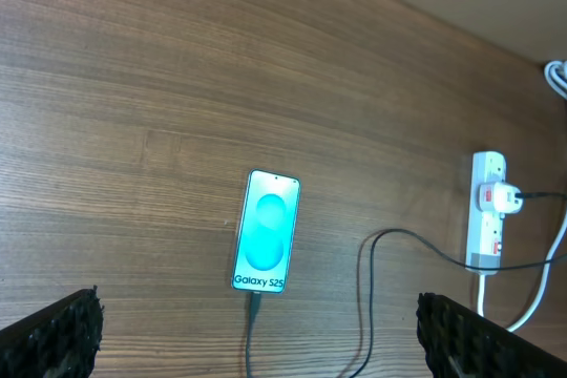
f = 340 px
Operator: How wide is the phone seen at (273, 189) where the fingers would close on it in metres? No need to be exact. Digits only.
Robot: 0.07
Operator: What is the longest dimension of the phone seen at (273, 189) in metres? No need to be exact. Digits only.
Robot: 0.15
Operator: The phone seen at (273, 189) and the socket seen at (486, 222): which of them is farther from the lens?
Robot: socket
